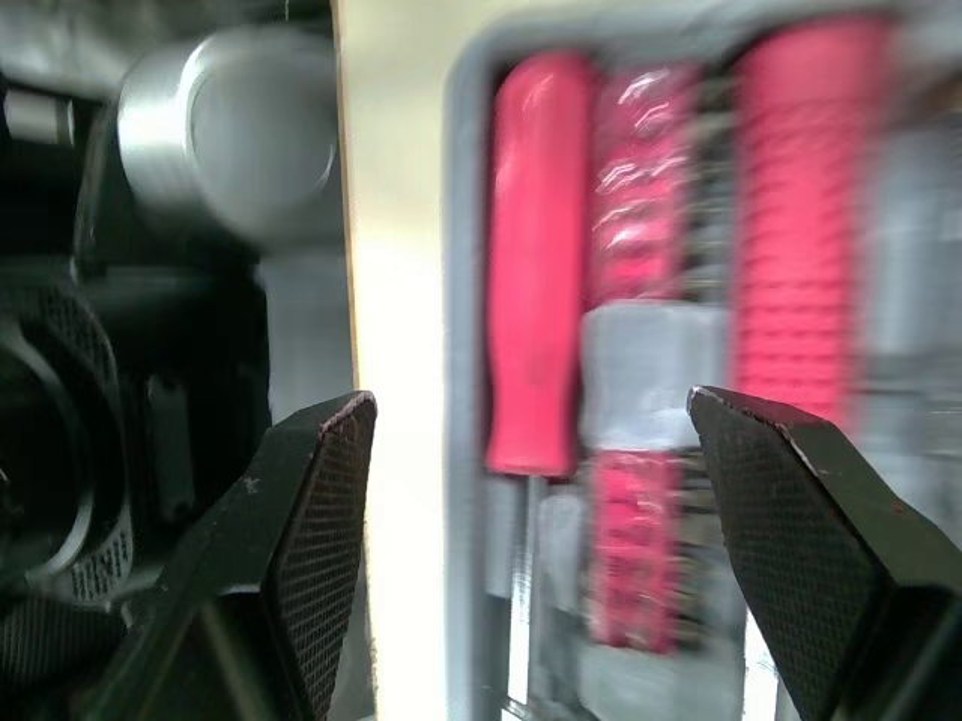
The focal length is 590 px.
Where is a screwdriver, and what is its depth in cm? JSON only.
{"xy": [543, 104], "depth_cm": 12.5}
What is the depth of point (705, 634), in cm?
13.1
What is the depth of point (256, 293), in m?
0.282
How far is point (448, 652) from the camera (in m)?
0.152
